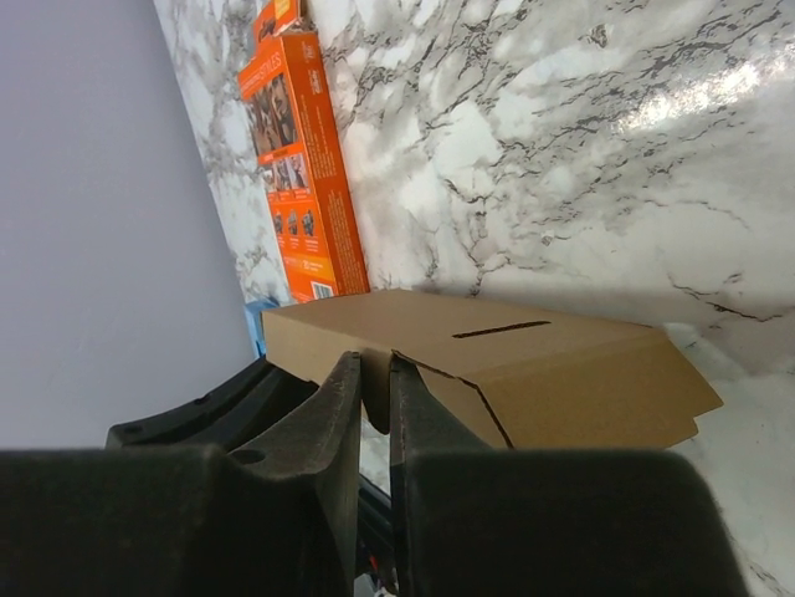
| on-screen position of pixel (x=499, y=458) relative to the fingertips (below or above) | below |
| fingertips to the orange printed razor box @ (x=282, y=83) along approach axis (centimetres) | 20.7 |
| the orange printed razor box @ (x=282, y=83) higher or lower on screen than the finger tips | higher |
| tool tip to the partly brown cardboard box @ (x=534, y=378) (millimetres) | 46 |
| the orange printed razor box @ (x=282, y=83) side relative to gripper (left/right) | left |
